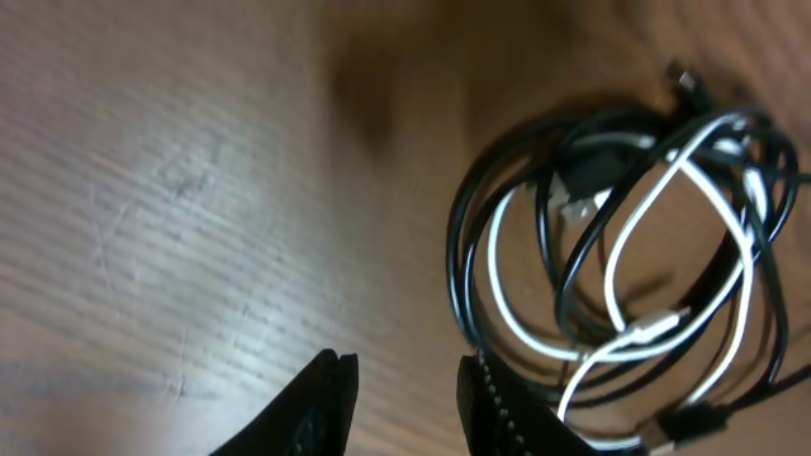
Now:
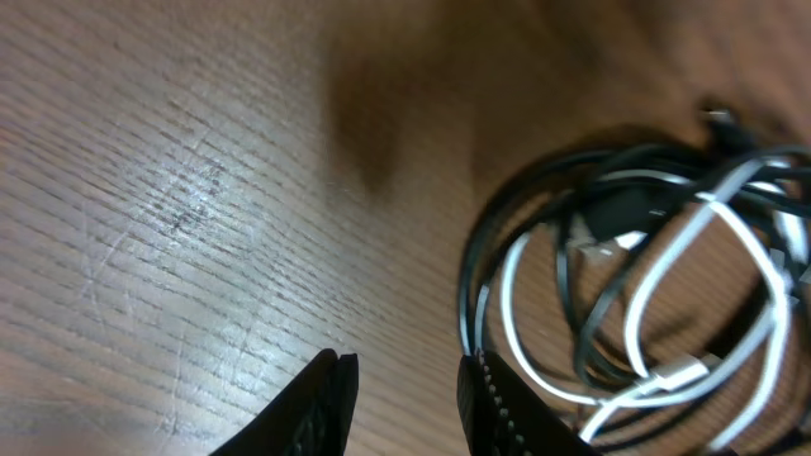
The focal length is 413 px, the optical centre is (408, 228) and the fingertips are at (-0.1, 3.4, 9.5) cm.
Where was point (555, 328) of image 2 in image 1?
[539, 287]
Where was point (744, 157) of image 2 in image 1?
[706, 117]
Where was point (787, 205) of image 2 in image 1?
[748, 163]
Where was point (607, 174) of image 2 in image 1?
[582, 136]
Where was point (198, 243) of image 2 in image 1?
[200, 210]
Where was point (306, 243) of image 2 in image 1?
[303, 208]
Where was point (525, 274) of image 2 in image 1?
[508, 234]
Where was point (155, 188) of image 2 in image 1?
[158, 157]
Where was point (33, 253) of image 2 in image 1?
[43, 221]
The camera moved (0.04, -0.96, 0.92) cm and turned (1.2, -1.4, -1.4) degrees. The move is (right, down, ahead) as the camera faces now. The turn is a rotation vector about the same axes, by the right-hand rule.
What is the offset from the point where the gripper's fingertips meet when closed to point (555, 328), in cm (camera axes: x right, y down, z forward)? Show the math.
In image 1: (539, 287)
Lens distortion: small
Corrected for the turn = (539, 287) rotated by (-1.2, 1.4, 1.4) degrees = (549, 300)
Disparity in y = 300 - 328 = -28 px
Pixels from centre = 300 - 228 = 72 px
Depth = (focal length * move down - pixels from centre * move ahead) / disparity = (413 * (-0.96) - 72 * 0.92) / (-28) = (-396.48 - 66.24) / (-28) = -462.72 / (-28) = 16.5 cm
Right of the camera = (x - centre x) * depth / focal length = (555 - 408) * 16.5 / 413 = 5.9 cm
Down from the camera = (y - centre y) * depth / focal length = (328 - 228) * 16.5 / 413 = 4.0 cm
From the fingertips = (right, down, depth) - fingertips = (5.9, 4.0, 16.5) - (-0.1, 3.4, 9.5) = (6.0, 0.6, 7.0) cm
Between the fingers? no
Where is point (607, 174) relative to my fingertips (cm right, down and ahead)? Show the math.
In image 1: (582, 136)
Lens distortion: small
Corrected for the turn = (582, 136) rotated by (-1.2, 1.4, 1.4) degrees = (595, 149)
Disparity in y = 149 - 174 = -25 px
Pixels from centre = 149 - 228 = -79 px
Depth = (focal length * move down - pixels from centre * move ahead) / disparity = (413 * (-0.96) - (-79) * 0.92) / (-25) = (-396.48 - (-72.68)) / (-25) = -323.8 / (-25) = 13.0 cm
Right of the camera = (x - centre x) * depth / focal length = (607 - 408) * 13.0 / 413 = 6.3 cm
Down from the camera = (y - centre y) * depth / focal length = (174 - 228) * 13.0 / 413 = -1.7 cm
From the fingertips = (right, down, depth) - fingertips = (6.3, -1.7, 13.0) - (-0.1, 3.4, 9.5) = (6.4, -5.1, 3.5) cm
Between the fingers? no
